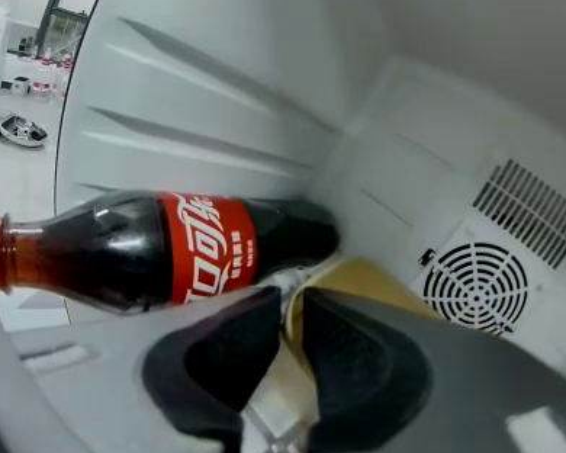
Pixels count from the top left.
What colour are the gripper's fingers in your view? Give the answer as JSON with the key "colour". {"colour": "black"}
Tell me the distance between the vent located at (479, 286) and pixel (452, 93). about 0.154 m
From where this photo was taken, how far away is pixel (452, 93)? about 0.128 m
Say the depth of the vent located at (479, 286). about 0.131 m
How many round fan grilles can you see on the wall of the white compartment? Just one
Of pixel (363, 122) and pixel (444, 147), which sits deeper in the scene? pixel (363, 122)
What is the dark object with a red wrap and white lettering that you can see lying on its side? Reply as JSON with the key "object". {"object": "cola bottle"}
